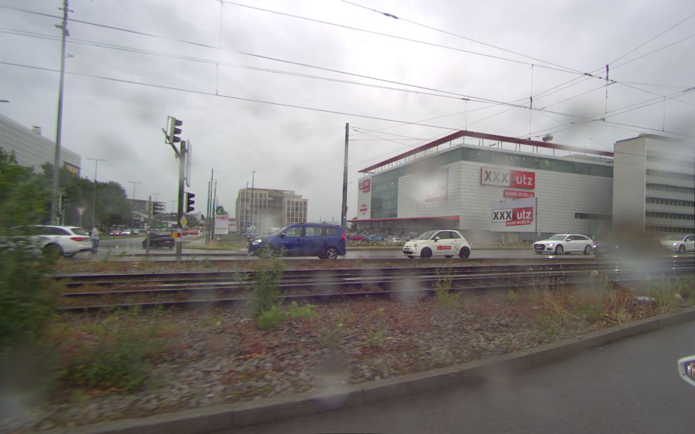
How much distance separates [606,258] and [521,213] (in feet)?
90.7

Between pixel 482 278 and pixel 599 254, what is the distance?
16914mm

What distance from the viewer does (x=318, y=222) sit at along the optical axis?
53.6 feet

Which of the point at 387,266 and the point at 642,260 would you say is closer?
the point at 387,266

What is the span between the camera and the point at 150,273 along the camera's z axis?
10736mm

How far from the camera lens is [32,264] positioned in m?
2.89

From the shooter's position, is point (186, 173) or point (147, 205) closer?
point (186, 173)

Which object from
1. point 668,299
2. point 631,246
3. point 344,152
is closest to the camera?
point 668,299

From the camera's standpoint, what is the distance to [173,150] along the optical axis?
19.0 m

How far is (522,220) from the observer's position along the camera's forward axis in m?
46.1

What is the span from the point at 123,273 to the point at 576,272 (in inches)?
600

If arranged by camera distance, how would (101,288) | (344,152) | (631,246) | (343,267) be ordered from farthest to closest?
(344,152) > (631,246) > (343,267) > (101,288)

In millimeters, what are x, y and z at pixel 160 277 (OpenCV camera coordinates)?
(-5570, 1648, 10487)

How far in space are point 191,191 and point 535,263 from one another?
18.4 meters

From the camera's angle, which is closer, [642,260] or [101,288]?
[101,288]

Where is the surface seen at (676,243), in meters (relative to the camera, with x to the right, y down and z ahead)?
(27.94, 1.95, 30.49)

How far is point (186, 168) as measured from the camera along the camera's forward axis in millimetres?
20200

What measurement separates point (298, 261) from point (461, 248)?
29.3 feet

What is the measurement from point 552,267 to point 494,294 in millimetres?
8221

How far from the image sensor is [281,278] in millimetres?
5966

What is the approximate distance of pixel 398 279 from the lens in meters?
10.3

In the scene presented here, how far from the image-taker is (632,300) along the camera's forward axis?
6.72 meters

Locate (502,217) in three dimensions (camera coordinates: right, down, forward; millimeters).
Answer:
(21117, -240, 49523)
